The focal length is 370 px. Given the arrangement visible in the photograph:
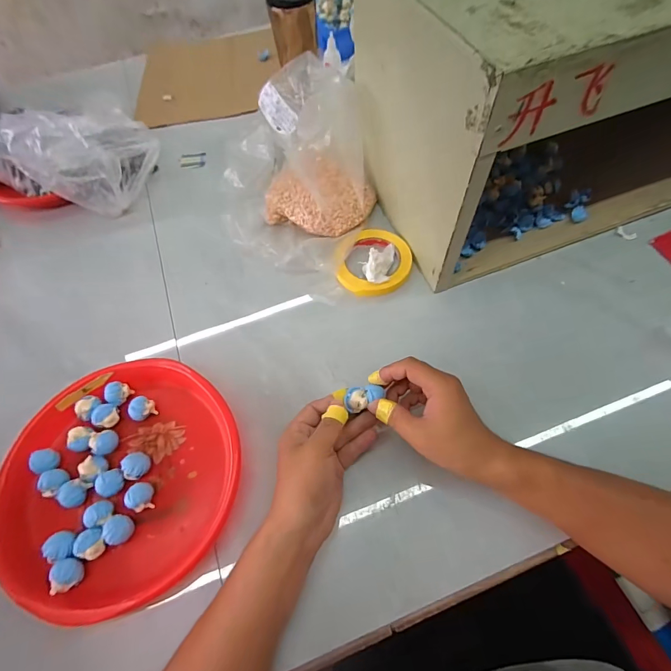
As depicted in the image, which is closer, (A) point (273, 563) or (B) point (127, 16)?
(A) point (273, 563)

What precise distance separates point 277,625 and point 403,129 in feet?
1.740

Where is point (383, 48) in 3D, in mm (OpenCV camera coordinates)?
(55, -325, 424)

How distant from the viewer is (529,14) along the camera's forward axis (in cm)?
30.8

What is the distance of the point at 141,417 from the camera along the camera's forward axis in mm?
437

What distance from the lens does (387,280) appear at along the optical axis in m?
0.509

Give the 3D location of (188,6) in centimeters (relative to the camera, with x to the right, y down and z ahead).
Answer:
(-62.8, -140.8, 159.6)

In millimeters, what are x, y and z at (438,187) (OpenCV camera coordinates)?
(113, -163, 412)

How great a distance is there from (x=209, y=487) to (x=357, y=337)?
24.9 centimetres

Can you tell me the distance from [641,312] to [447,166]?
31.8 centimetres

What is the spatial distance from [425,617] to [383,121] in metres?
0.565

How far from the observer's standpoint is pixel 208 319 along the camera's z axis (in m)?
0.518

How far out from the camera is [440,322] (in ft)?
1.636

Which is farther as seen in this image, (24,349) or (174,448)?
(24,349)

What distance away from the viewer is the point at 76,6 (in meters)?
1.464

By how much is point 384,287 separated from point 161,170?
18.67 inches

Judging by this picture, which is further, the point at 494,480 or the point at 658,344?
the point at 658,344

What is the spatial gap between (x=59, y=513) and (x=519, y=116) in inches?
23.53

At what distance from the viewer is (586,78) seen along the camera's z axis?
0.304 m

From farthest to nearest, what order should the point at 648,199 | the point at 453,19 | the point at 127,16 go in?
1. the point at 127,16
2. the point at 648,199
3. the point at 453,19

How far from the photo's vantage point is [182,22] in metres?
1.606

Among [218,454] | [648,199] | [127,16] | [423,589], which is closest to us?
[423,589]

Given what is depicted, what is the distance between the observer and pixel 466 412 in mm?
361
